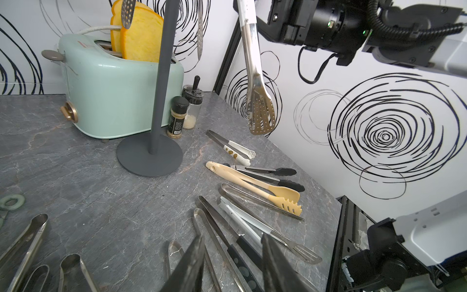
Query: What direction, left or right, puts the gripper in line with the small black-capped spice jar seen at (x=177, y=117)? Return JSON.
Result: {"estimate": "left"}
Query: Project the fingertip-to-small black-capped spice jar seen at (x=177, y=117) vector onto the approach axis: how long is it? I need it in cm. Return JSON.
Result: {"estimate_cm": 34.6}
